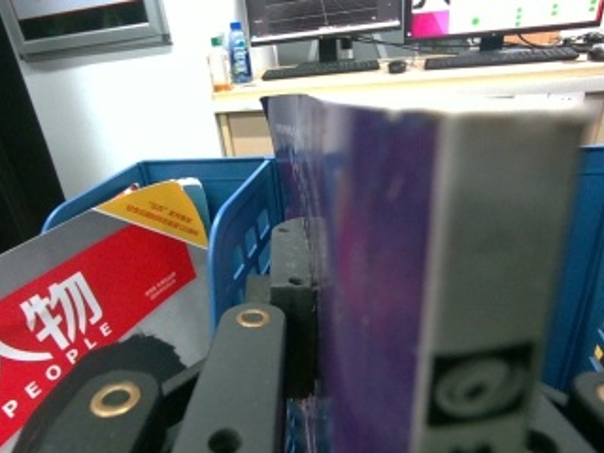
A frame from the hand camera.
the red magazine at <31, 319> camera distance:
17 cm
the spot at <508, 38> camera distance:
150 cm
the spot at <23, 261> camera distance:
17 cm
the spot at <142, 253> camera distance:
21 cm
